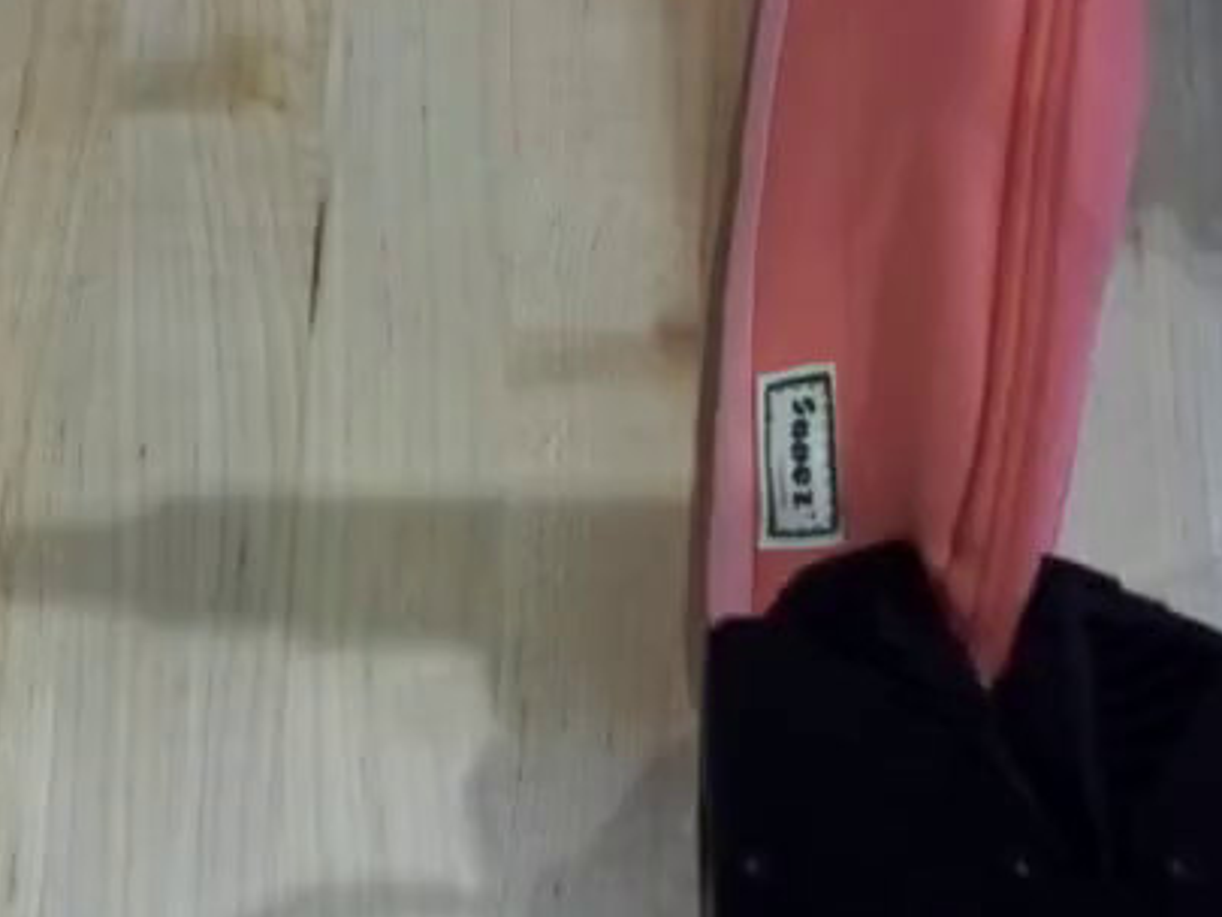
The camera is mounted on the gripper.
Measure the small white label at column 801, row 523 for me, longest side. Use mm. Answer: 34 mm.
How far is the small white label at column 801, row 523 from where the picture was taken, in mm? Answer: 202 mm.
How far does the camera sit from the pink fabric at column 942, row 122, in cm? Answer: 19.3 cm.
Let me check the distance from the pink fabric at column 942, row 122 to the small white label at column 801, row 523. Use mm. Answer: 75 mm.
